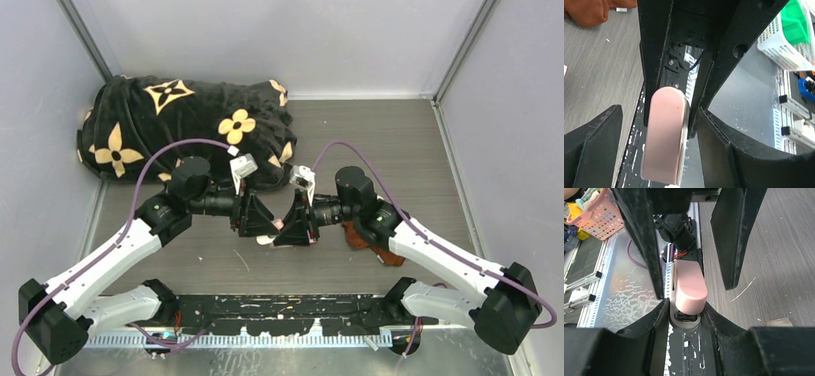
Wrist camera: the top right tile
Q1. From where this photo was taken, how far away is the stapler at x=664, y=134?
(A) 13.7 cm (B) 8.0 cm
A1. (A) 13.7 cm

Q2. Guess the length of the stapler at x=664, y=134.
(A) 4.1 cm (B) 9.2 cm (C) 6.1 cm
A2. (C) 6.1 cm

